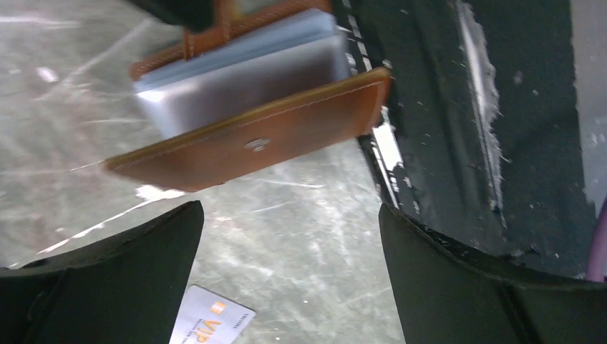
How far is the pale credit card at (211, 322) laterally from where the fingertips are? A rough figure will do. 6cm to the left
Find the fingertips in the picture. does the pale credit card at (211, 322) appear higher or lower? lower
